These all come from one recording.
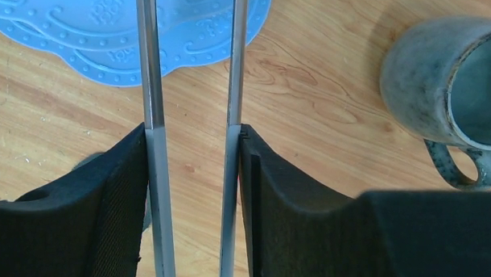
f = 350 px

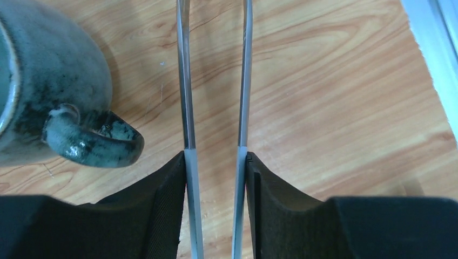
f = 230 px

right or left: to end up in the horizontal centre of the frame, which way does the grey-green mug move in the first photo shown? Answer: left
